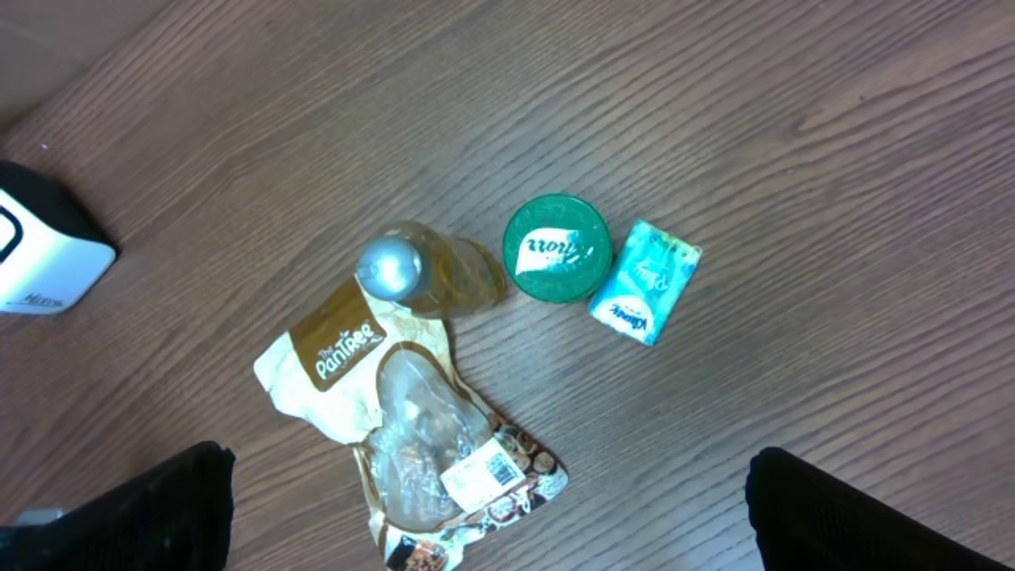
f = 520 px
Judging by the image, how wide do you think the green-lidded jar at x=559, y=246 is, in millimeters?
63 millimeters

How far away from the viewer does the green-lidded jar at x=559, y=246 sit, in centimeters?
29.9 centimeters

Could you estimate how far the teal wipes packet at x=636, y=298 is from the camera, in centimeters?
35.1 centimeters

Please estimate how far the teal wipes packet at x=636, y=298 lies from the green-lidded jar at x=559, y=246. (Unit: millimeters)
85 millimeters

